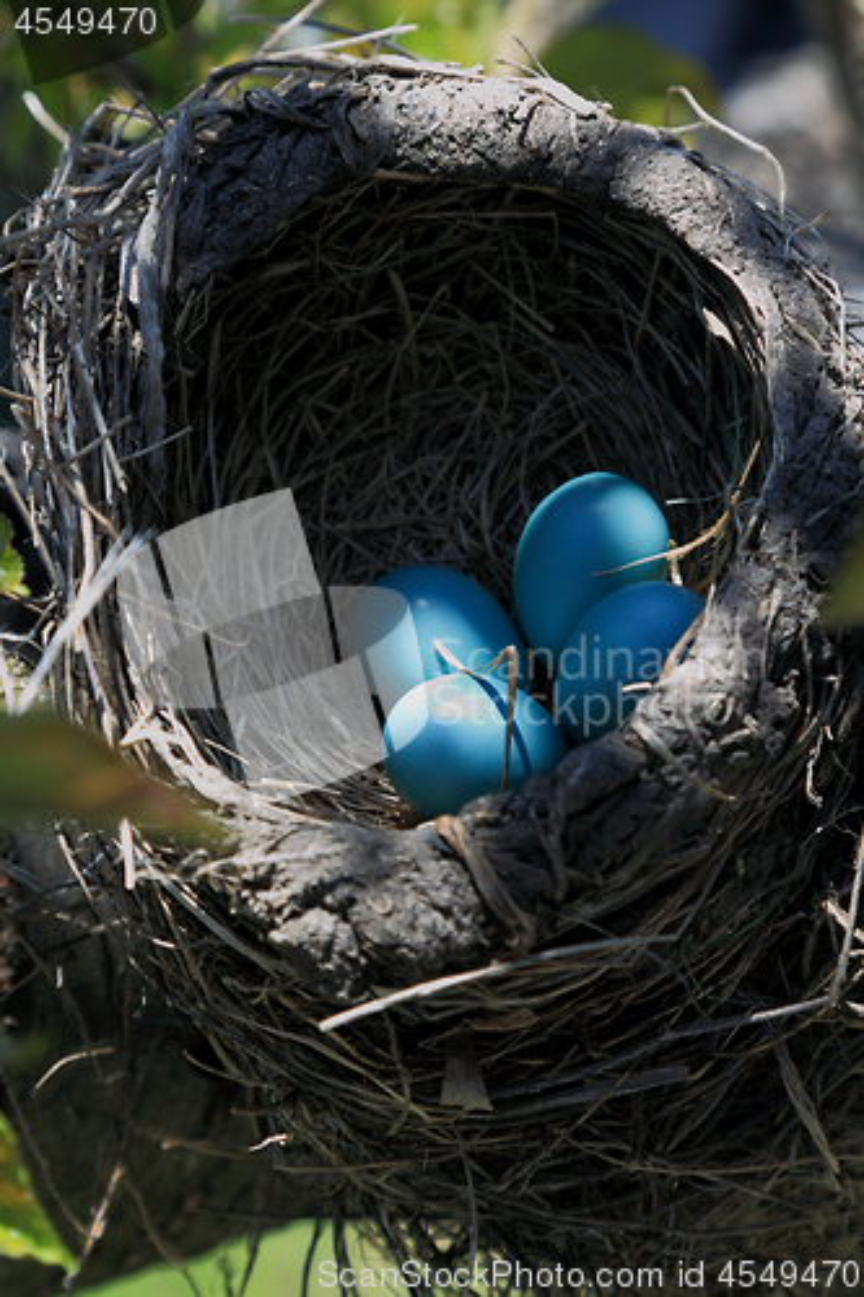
The range from the camera to the blue egg at 585,553 is 21.9 cm.
Relative to the camera, the spot at pixel 203,961 sits at a depth of 19.0 cm.
Measured in 3D, the distance from the spot at pixel 354,242 to the blue egg at 585,553 is 5.8 cm.
